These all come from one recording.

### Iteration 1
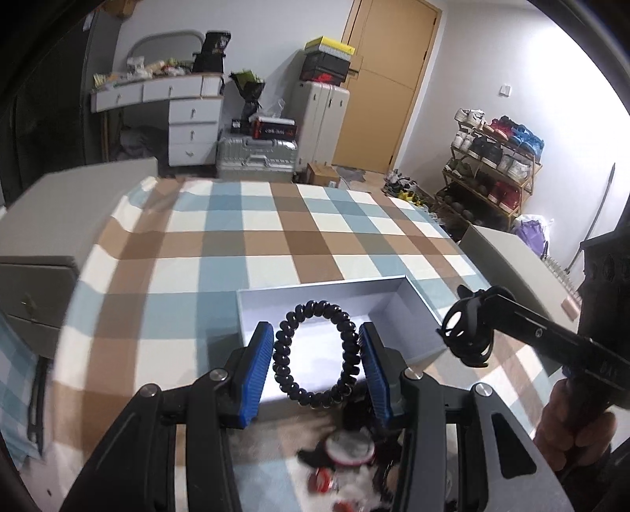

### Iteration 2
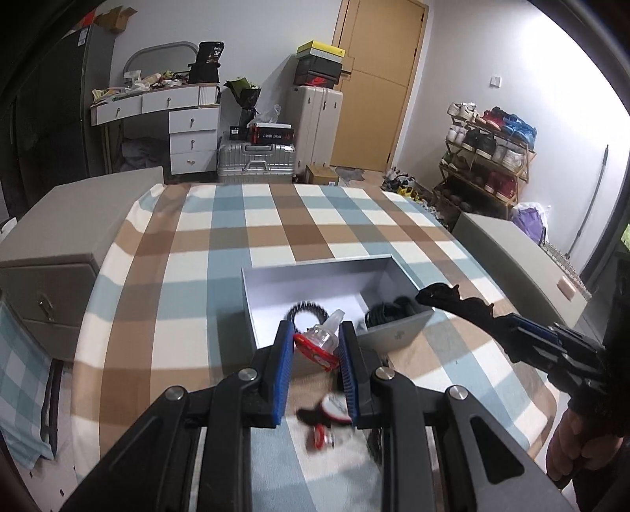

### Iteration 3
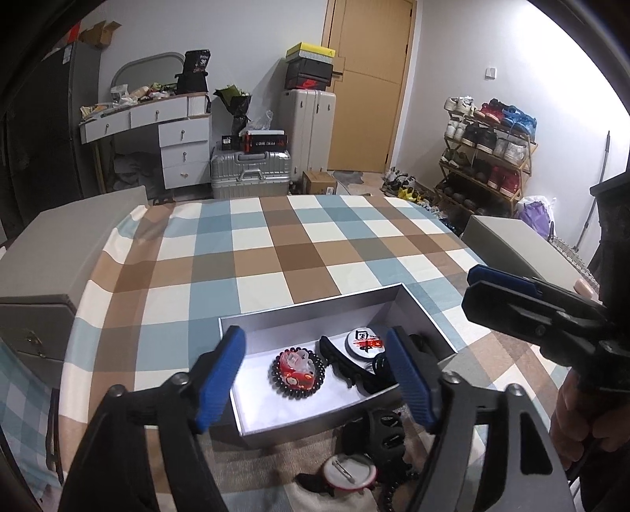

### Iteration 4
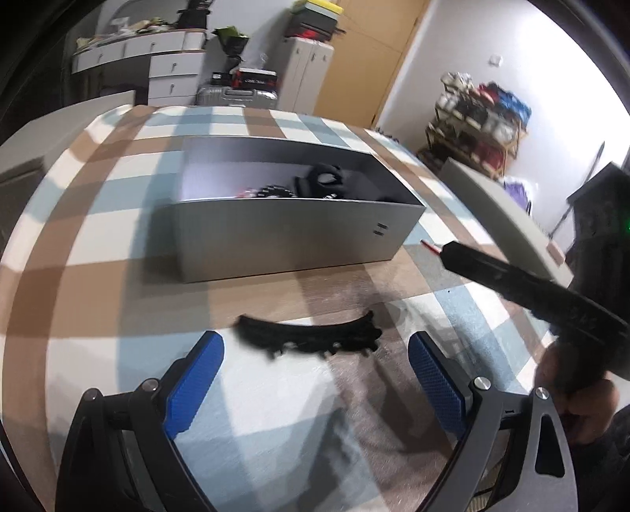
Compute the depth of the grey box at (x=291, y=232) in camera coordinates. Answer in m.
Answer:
About 0.145 m from the camera.
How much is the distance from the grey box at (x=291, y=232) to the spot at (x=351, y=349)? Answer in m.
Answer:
Looks like 0.082 m.
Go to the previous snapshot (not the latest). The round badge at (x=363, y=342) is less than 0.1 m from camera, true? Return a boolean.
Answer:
False
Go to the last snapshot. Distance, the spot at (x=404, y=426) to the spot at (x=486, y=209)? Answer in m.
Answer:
I'd say 0.481 m.
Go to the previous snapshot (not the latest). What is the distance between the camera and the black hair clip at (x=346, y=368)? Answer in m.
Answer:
Somewhere near 0.215 m.
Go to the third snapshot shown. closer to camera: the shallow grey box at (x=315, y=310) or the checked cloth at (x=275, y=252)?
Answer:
It looks like the shallow grey box is nearer.
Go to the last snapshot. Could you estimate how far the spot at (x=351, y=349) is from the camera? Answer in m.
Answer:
The camera is 0.146 m from the spot at (x=351, y=349).
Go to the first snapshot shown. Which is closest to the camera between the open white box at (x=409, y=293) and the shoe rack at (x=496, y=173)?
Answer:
The open white box is closer to the camera.
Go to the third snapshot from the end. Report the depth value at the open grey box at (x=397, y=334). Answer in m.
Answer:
I'd estimate 0.225 m.
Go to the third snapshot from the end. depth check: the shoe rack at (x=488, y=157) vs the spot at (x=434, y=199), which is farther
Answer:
I'd go with the spot at (x=434, y=199).
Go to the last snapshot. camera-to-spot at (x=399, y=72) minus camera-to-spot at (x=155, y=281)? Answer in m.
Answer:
Roughly 1.540 m.
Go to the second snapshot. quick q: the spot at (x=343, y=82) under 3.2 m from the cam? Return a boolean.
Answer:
True
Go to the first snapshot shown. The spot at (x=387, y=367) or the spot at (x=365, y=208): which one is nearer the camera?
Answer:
The nearer one is the spot at (x=387, y=367).
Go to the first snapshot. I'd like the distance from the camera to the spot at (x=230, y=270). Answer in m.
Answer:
Depth: 0.290 m.
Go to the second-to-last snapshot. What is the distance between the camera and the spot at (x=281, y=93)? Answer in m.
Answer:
1.514 m from the camera.
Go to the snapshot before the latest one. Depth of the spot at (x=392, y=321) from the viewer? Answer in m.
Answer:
Roughly 0.254 m from the viewpoint.
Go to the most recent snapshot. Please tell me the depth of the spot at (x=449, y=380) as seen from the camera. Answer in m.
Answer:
I'd estimate 0.070 m.
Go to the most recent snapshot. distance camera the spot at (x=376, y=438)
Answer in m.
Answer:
Roughly 0.113 m.
